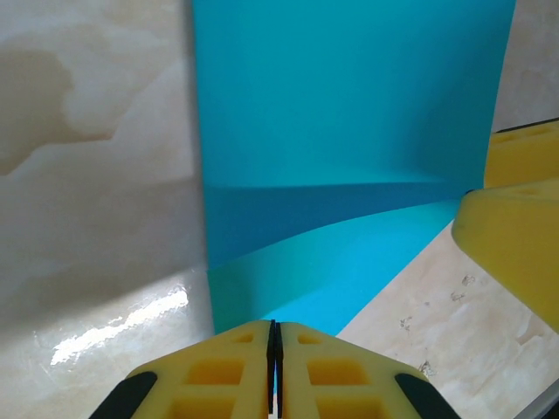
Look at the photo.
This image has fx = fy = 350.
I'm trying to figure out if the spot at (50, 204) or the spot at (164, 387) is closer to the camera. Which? The spot at (164, 387).
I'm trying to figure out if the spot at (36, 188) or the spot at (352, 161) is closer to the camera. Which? The spot at (36, 188).
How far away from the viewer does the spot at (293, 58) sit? 11.1 cm.
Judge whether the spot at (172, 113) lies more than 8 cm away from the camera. Yes.
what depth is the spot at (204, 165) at 10.9 cm.
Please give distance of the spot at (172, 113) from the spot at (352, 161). 6.6 cm.
